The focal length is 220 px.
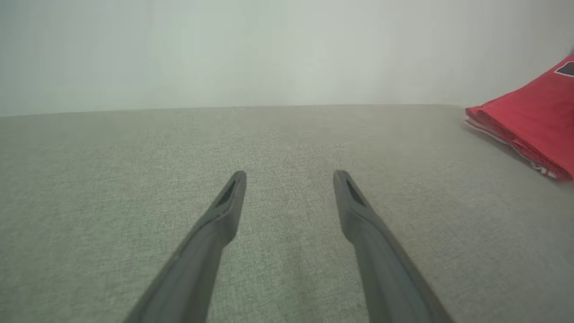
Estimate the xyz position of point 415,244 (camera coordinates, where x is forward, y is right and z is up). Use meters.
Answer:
(0.163, 0.097, -0.056)

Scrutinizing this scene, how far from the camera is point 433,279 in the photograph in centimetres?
14.5

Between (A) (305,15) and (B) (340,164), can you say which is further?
(A) (305,15)

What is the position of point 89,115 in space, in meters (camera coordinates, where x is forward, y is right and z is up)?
(0.263, -0.248, 0.069)

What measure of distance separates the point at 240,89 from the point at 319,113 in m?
0.238

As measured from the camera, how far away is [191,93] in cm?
46.6

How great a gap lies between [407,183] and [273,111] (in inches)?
8.20

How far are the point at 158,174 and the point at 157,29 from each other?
1.153 feet

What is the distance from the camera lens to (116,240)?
133 millimetres

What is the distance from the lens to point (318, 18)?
0.462m

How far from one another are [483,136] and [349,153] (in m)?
0.291

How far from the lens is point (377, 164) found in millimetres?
235

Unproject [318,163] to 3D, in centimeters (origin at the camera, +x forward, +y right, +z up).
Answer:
(22.3, 3.1, 0.8)

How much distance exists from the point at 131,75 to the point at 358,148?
441mm

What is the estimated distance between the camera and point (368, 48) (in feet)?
1.774

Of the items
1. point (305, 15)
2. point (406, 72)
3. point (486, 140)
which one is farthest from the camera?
point (406, 72)

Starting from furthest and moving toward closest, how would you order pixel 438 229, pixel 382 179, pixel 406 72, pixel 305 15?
pixel 406 72, pixel 305 15, pixel 382 179, pixel 438 229

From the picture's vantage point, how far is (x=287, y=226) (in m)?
0.159

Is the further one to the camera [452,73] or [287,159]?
[452,73]

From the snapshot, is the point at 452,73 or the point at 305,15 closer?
the point at 305,15

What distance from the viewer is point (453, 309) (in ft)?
0.436

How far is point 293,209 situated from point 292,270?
1.88 inches

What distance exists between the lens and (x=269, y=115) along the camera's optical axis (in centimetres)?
31.1
